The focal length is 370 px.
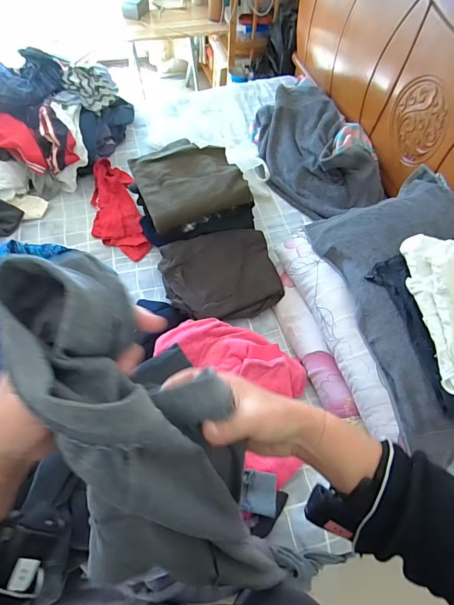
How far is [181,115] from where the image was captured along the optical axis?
144.5cm

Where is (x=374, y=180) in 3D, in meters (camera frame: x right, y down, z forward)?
(0.483, -0.399, 1.204)

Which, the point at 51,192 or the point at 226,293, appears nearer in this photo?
the point at 226,293

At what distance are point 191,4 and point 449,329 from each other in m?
1.897

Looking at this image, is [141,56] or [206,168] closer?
[206,168]

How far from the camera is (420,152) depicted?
3.508ft

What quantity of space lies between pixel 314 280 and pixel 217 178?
1.269ft

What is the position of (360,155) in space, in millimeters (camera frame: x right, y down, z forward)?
(431, -474, 1192)

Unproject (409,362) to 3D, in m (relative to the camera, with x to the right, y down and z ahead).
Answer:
(0.368, 0.122, 0.745)

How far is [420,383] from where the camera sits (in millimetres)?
732

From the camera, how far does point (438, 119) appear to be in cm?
99.4

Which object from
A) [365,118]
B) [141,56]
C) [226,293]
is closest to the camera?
[226,293]

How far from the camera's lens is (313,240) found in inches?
38.61

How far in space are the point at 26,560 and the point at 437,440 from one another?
72.1 centimetres

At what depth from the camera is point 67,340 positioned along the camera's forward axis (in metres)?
0.211

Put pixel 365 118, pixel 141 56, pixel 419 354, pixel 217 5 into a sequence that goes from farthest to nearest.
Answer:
1. pixel 141 56
2. pixel 217 5
3. pixel 365 118
4. pixel 419 354

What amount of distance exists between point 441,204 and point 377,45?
0.606 meters

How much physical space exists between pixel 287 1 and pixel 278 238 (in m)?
1.213

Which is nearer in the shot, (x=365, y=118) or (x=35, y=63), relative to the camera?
(x=35, y=63)

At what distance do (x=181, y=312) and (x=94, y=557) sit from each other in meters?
0.701

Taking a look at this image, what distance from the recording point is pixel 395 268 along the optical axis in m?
0.780

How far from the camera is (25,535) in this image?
0.255m

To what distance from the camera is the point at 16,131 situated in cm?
108.0
